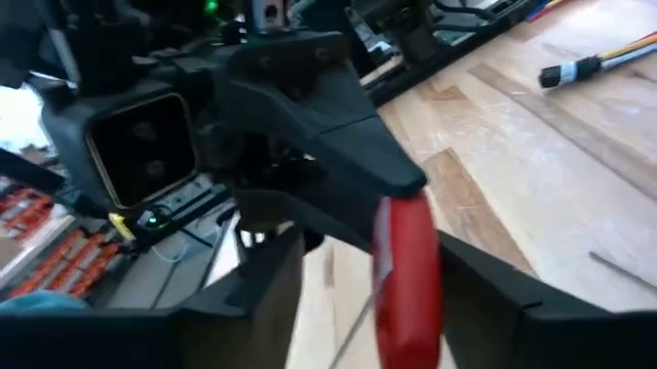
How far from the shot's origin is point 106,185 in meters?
0.13

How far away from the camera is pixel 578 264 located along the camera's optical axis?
17.2 centimetres

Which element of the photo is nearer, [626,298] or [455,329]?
[455,329]

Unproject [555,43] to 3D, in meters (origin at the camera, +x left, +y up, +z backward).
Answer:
(-0.234, 0.150, -0.344)

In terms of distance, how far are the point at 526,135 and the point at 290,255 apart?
0.26 metres

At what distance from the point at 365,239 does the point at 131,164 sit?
102 millimetres

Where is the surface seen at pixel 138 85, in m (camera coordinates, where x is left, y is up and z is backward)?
(0.081, 0.042, -0.137)

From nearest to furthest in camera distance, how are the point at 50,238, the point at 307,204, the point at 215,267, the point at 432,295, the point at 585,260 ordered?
the point at 432,295
the point at 307,204
the point at 585,260
the point at 215,267
the point at 50,238

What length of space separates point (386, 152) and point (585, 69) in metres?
0.26

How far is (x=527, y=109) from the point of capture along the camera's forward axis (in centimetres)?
29.2

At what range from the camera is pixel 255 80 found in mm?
123

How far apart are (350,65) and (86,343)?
0.435 feet

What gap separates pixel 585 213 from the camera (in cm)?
19.1

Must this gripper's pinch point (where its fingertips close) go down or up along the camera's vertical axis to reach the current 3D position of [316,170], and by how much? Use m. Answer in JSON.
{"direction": "up", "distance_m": 0.026}

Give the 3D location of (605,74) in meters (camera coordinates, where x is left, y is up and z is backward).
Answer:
(-0.222, 0.091, -0.267)

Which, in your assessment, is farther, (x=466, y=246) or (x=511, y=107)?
(x=511, y=107)

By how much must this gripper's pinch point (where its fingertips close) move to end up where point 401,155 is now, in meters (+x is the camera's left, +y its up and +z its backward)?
(-0.012, 0.029, -0.001)

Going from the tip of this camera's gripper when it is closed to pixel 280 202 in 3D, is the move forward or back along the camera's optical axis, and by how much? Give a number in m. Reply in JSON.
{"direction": "forward", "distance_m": 0.036}

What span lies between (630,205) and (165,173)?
0.791ft

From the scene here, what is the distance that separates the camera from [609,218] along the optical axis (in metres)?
0.18

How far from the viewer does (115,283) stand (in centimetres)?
273.4

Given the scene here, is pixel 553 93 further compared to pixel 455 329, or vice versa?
pixel 553 93

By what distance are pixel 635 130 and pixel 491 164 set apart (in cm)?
9.0

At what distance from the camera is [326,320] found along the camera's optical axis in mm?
246

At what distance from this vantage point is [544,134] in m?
0.26

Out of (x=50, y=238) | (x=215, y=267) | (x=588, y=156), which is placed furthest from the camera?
(x=50, y=238)

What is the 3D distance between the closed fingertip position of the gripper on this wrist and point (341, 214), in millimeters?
19
